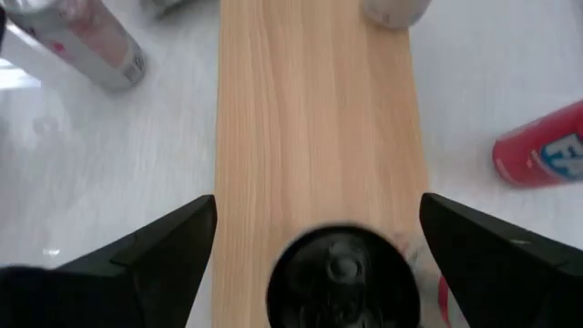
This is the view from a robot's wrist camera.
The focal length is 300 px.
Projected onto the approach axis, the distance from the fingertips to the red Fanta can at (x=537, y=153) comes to 14.7 cm.
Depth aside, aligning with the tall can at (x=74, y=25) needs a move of 19.0 cm to the left and 7.8 cm up.
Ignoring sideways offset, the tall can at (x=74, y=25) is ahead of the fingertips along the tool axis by 16.9 cm.
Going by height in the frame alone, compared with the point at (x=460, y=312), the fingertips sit higher.
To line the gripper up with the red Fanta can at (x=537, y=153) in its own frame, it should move 20.5 cm to the right and 2.6 cm down.
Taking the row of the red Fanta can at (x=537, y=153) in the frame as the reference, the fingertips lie below it.
